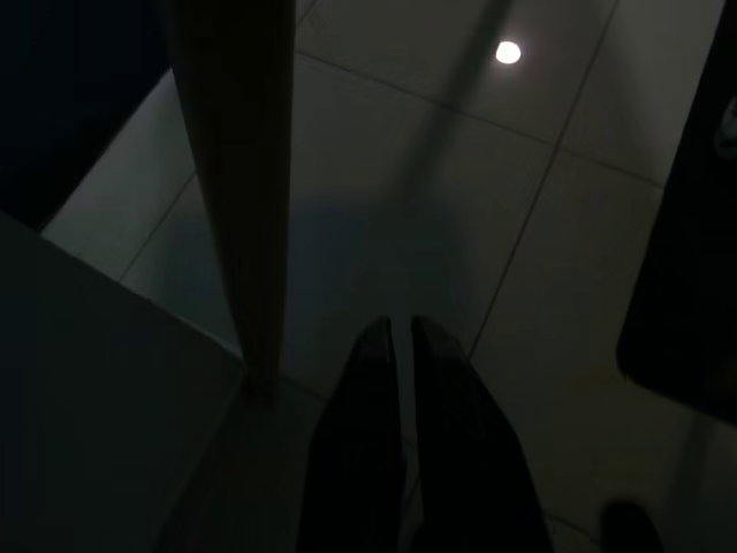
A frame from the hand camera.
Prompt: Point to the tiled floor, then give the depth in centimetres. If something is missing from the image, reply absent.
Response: (x=461, y=206), 82.8cm

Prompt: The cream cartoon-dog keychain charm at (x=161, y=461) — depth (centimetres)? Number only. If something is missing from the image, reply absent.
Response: absent

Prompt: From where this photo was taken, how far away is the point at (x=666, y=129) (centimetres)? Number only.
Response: 86.2

